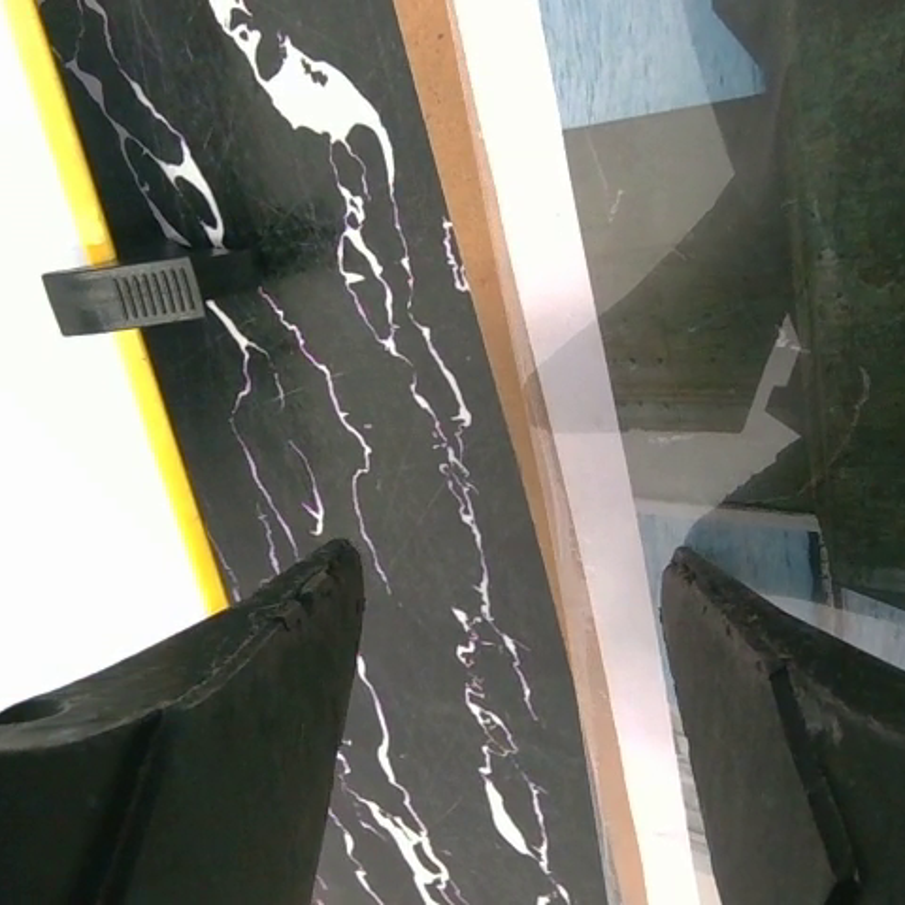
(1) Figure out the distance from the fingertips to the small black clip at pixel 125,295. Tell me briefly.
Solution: The small black clip at pixel 125,295 lies roughly 9 centimeters from the fingertips.
